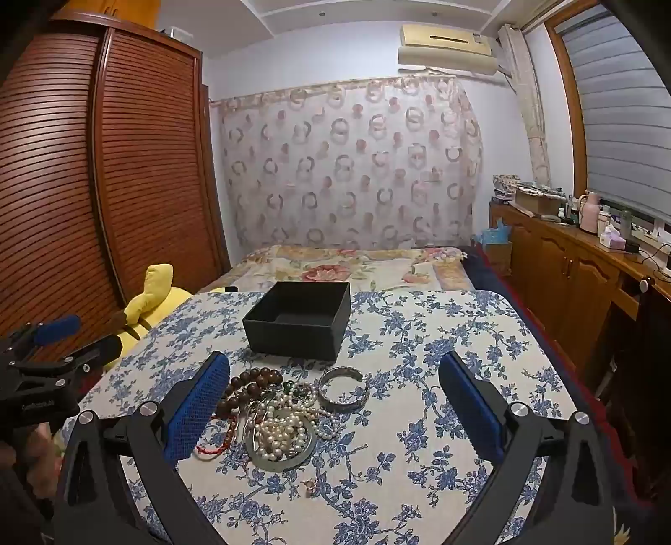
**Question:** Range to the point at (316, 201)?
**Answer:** Around 2.17 metres.

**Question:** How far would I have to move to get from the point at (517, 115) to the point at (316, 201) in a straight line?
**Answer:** Around 2.10 metres.

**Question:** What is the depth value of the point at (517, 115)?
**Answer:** Around 1.53 metres.

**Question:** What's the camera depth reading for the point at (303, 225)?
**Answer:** Around 2.27 metres.

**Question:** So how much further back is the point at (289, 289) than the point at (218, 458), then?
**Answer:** Around 0.24 metres.

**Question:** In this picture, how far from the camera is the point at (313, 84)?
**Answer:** Around 1.74 metres.

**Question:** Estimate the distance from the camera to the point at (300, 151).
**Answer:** Around 2.01 metres.

